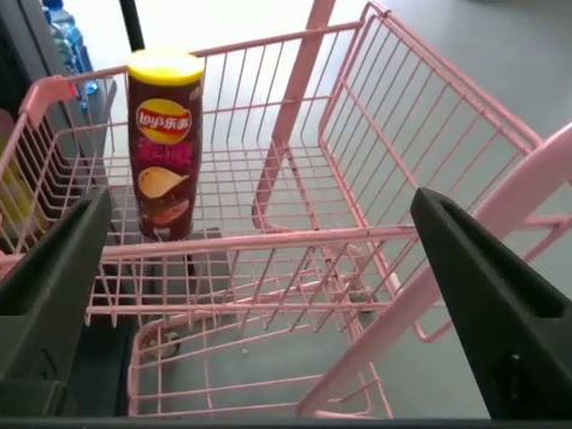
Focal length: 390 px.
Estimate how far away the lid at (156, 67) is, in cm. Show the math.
Actual span ~ 6.3 cm
Opposite edges: (126, 66), (202, 69)
Span in pixels = sqrt((202 - 126)**2 + (69 - 66)**2) = 76 px
Distance from the camera = focal length * actual span / span in pixels = 390 * 6.3 / 76 = 32.3 cm
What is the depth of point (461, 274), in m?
0.095
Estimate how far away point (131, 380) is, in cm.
80.2
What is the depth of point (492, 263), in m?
0.090
